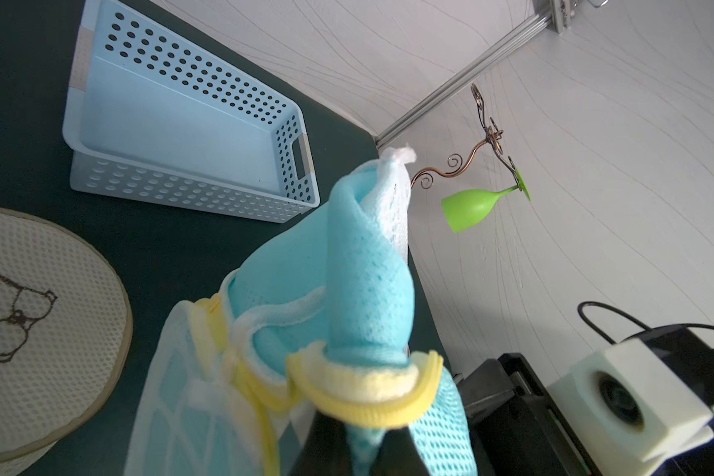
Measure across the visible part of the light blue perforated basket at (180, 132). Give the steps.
Real size ≈ 30.6 cm
Opposite edges: (68, 88), (304, 126)
Size in the image = sqrt((304 - 68)^2 + (126 - 88)^2) = 239 px
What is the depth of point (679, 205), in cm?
54.1
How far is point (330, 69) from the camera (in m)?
0.710
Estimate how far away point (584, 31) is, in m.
0.666
